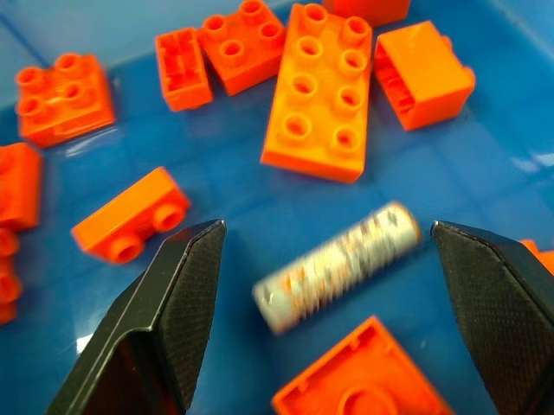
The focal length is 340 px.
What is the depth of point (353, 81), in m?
0.117
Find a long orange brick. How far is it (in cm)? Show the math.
Pixel: (318, 91)
Edge pixels: (277, 82), (368, 101)
Size in the image = √((368 - 277)² + (101 - 82)²) = 93 px
Real size ≈ 3.1 cm
Depth = focal length × real size / size in the image = 340 × 3.1 / 93 = 11.3 cm
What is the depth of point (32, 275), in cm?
11.3
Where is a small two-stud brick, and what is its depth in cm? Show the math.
Pixel: (130, 227)
Edge pixels: (90, 253), (179, 188)
Size in the image = √((179 - 90)² + (253 - 188)²) = 110 px
Real size ≈ 3.2 cm
Depth = focal length × real size / size in the image = 340 × 3.2 / 110 = 9.9 cm
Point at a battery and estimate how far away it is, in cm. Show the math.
Pixel: (338, 265)
Edge pixels: (260, 313), (412, 217)
Size in the image = √((412 - 260)² + (313 - 217)²) = 180 px
Real size ≈ 5.1 cm
Depth = focal length × real size / size in the image = 340 × 5.1 / 180 = 9.6 cm
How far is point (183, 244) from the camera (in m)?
0.077
